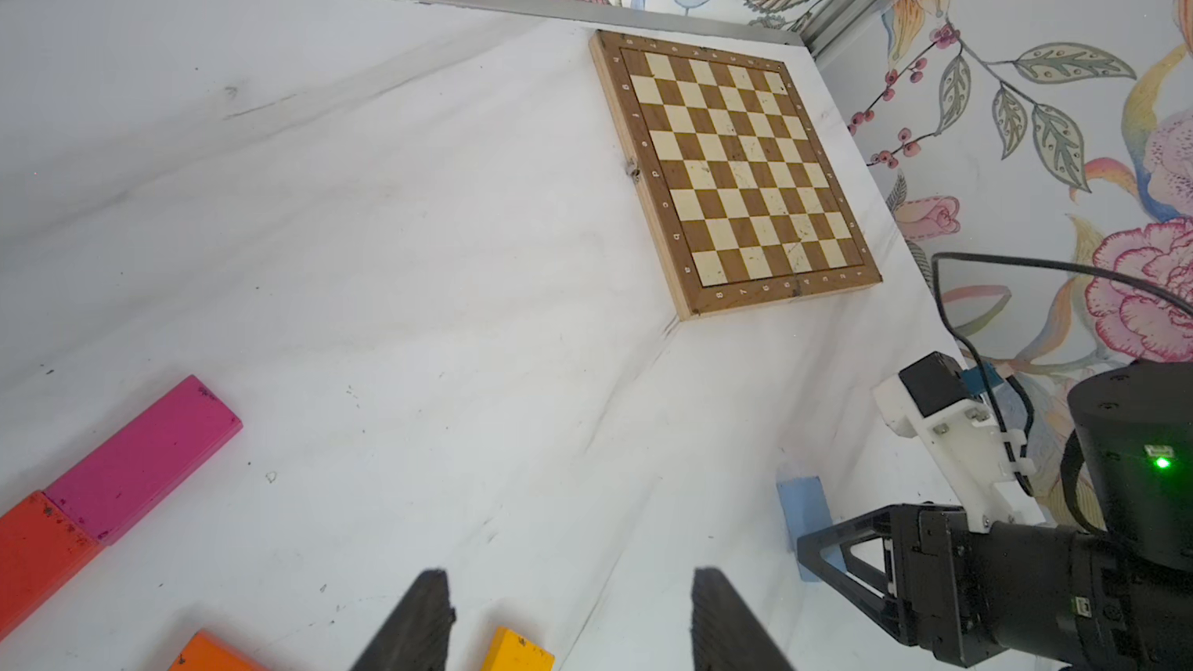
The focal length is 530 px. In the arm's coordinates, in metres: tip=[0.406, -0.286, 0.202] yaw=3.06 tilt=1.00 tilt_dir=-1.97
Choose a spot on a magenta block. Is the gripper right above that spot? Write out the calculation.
Magenta block: pixel (164, 444)
Where the gripper would land: (396, 589)
Offset right in the picture ~ -0.101 m
Offset up in the picture ~ 0.051 m
Picture right, in the arm's axes = (cos(yaw), sin(yaw)) = (cos(3.06), sin(3.06)) = (-0.997, 0.082)
Picture up, in the arm's axes = (-sin(yaw), cos(yaw)) = (-0.082, -0.997)
Move = offset right * picture right + offset up * picture up = -0.101 * (-0.997, 0.082) + 0.051 * (-0.082, -0.997) = (0.097, -0.059) m
Goal = tip + move = (0.406, -0.286) + (0.097, -0.059) = (0.503, -0.345) m
Distance to move = sqrt(0.097**2 + (-0.059)**2) = 0.114 m
Lined up (within 0.02 m)? 0.114 >= 0.02, so no
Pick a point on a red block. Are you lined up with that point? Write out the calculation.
Red block: pixel (28, 571)
Where the gripper would land: (396, 589)
Offset right in the picture ~ -0.130 m
Offset up in the picture ~ 0.006 m
Picture right, in the arm's axes = (cos(yaw), sin(yaw)) = (cos(3.06), sin(3.06)) = (-0.997, 0.082)
Picture up, in the arm's axes = (-sin(yaw), cos(yaw)) = (-0.082, -0.997)
Move = offset right * picture right + offset up * picture up = -0.130 * (-0.997, 0.082) + 0.006 * (-0.082, -0.997) = (0.129, -0.017) m
Goal = tip + move = (0.406, -0.286) + (0.129, -0.017) = (0.535, -0.303) m
Distance to move = sqrt(0.129**2 + (-0.017)**2) = 0.130 m
Lined up (within 0.02 m)? 0.130 >= 0.02, so no
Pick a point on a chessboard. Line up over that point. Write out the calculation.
Chessboard: pixel (744, 203)
Where the gripper would land: (396, 589)
Offset right in the picture ~ 0.241 m
Offset up in the picture ~ 0.269 m
Picture right, in the arm's axes = (cos(yaw), sin(yaw)) = (cos(3.06), sin(3.06)) = (-0.997, 0.082)
Picture up, in the arm's axes = (-sin(yaw), cos(yaw)) = (-0.082, -0.997)
Move = offset right * picture right + offset up * picture up = 0.241 * (-0.997, 0.082) + 0.269 * (-0.082, -0.997) = (-0.262, -0.248) m
Goal = tip + move = (0.406, -0.286) + (-0.262, -0.248) = (0.144, -0.534) m
Distance to move = sqrt((-0.262)**2 + (-0.248)**2) = 0.361 m
Lined up before the move (within 0.02 m)? 0.361 >= 0.02, so no
